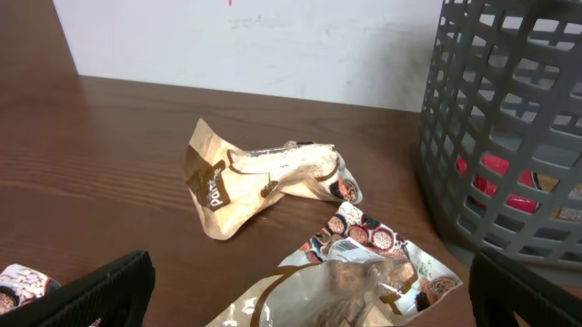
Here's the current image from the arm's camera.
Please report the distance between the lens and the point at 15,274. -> Approx. 18.6 centimetres.
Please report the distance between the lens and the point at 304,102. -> Approx. 59.9 centimetres.
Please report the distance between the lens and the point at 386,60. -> Approx. 54.5 centimetres.
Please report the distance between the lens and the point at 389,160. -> Approx. 43.8 centimetres.
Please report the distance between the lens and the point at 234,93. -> Approx. 61.9 centimetres.
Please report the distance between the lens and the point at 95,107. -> Approx. 52.9 centimetres.
